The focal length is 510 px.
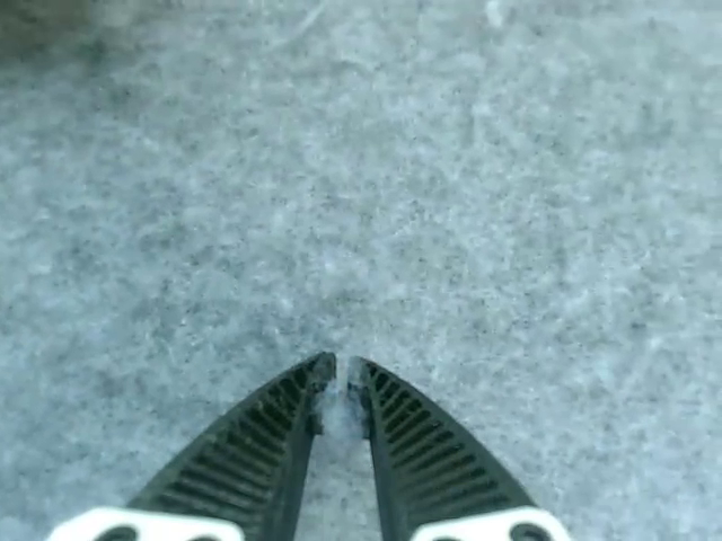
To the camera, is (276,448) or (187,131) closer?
(276,448)

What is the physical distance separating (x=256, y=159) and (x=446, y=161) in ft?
0.18

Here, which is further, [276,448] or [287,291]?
[287,291]

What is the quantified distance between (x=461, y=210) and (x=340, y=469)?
0.08 m

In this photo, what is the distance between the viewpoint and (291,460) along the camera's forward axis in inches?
3.59

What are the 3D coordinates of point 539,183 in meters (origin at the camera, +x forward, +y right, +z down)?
(0.144, 0.047, -0.025)

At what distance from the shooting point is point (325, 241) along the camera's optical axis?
0.14m

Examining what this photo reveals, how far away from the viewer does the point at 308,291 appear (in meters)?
0.14

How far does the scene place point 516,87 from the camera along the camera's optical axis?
148 millimetres

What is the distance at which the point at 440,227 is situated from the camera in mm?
142

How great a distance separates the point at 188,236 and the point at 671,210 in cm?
13.5

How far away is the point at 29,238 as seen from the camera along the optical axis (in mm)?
143

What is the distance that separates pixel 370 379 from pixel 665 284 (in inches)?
3.40

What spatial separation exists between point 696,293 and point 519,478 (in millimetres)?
70

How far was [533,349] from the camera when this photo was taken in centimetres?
13.7

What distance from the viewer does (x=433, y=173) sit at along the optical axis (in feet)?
0.47

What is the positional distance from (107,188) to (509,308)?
4.62 inches

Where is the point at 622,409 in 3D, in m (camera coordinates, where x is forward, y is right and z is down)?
(0.135, 0.065, 0.037)

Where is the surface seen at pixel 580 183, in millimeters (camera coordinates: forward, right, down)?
(144, 58, -25)

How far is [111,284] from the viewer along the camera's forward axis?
0.460ft

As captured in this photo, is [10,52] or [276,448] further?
[10,52]
